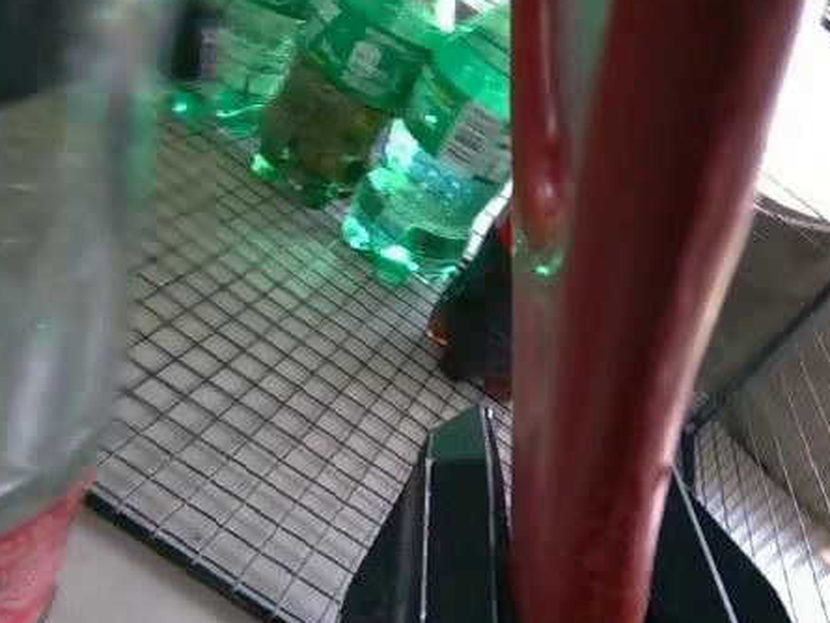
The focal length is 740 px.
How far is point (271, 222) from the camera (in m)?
0.336
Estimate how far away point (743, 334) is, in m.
0.402
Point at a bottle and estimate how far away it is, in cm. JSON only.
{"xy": [383, 2], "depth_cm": 30.1}
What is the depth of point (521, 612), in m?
0.062
